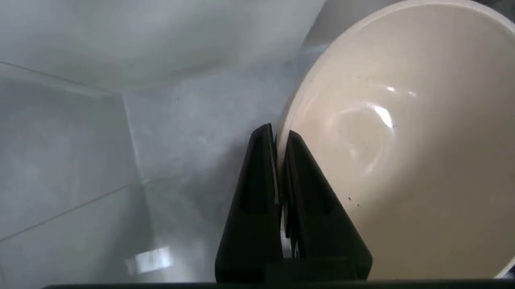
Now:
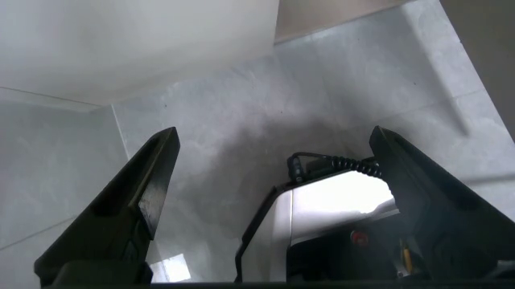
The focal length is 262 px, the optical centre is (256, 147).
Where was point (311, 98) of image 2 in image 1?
hidden
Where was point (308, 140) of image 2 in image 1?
hidden
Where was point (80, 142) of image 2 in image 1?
[90, 129]
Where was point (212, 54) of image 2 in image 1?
[237, 55]
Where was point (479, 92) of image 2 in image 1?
hidden
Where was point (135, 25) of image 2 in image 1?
[175, 24]
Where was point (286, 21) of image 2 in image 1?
[312, 29]
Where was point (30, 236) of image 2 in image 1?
[38, 223]
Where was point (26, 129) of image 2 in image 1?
[42, 113]
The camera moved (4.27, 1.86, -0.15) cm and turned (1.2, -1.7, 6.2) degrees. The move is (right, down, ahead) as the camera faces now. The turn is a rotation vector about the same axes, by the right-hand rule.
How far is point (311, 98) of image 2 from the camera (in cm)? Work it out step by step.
Match in image 1: hidden, so can't triangulate
Depth by eye ≈ 66.7 cm
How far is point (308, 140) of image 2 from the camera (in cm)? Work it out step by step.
Match in image 1: hidden, so can't triangulate
Depth by eye ≈ 67.5 cm
